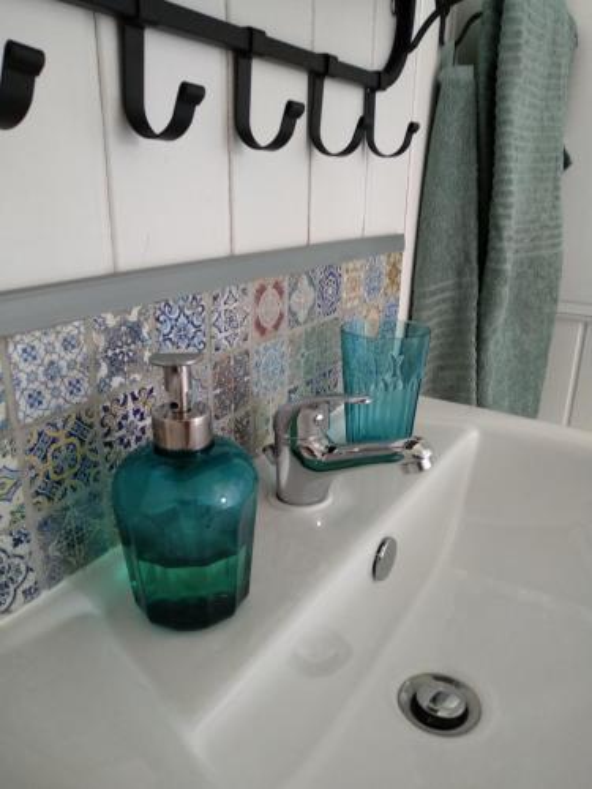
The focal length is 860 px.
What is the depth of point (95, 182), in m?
0.54
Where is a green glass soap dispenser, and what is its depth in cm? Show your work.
Pixel: (187, 512)
Opposite edges: (177, 354), (193, 628)
Size in the image = √((193 − 177)² + (628 − 354)²) = 274 px
Real size ≈ 17.2 cm
Distance from the camera = focal length × real size / size in the image = 860 × 17.2 / 274 = 54.0 cm
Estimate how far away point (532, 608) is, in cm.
73.3
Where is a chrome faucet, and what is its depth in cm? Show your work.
Pixel: (322, 453)
Opposite edges: (264, 450), (430, 447)
Size in the image = √((430 − 264)² + (450 − 447)²) = 166 px
Real size ≈ 12.8 cm
Distance from the camera = focal length × real size / size in the image = 860 × 12.8 / 166 = 66.3 cm
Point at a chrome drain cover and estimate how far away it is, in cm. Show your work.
Pixel: (439, 704)
Opposite edges: (400, 691), (480, 717)
Size in the image = √((480 − 400)² + (717 − 691)²) = 84 px
Real size ≈ 6.3 cm
Distance from the camera = focal length × real size / size in the image = 860 × 6.3 / 84 = 64.5 cm
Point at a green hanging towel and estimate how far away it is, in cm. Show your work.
Pixel: (450, 239)
Opposite edges: (450, 400), (453, 49)
Size in the image = √((453 − 450)² + (400 − 49)²) = 351 px
Real size ≈ 39.3 cm
Distance from the camera = focal length × real size / size in the image = 860 × 39.3 / 351 = 96.3 cm
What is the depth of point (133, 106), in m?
0.54
